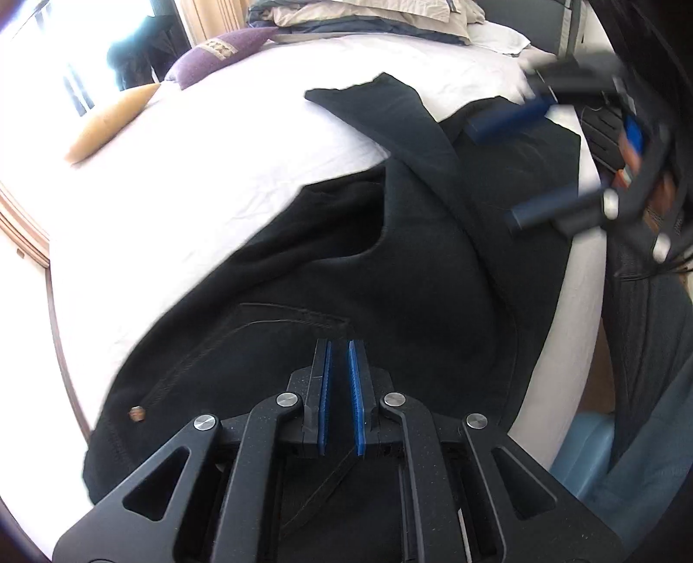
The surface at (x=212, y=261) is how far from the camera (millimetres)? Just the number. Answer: 209
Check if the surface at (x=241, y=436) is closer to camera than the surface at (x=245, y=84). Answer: yes
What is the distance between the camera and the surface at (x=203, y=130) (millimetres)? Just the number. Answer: 335
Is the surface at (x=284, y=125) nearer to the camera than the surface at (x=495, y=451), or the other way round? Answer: surface at (x=495, y=451)
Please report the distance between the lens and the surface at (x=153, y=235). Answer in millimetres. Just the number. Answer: 235
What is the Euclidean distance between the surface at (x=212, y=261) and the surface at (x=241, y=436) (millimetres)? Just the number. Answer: 177
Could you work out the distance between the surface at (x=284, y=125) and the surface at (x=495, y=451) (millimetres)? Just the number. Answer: 368
